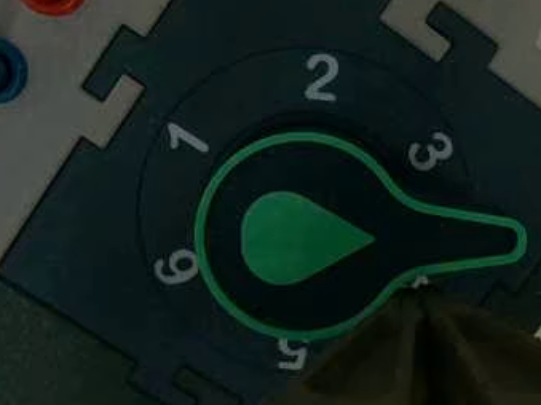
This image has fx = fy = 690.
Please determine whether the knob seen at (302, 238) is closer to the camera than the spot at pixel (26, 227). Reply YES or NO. YES
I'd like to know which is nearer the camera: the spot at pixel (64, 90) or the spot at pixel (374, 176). the spot at pixel (374, 176)
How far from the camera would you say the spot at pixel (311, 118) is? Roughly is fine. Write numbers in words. six inches
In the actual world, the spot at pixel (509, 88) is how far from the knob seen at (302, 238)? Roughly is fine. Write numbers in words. two inches
